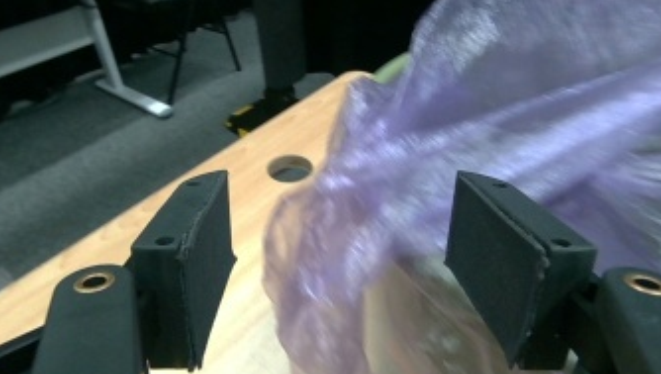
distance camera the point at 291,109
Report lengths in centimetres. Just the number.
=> 57.3
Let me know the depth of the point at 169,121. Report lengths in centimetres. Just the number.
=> 175.5
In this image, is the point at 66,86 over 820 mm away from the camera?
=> yes
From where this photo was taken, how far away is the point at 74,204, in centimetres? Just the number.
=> 136.8
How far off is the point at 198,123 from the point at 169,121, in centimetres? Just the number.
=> 12.8
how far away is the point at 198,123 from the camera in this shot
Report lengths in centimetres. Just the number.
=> 174.9
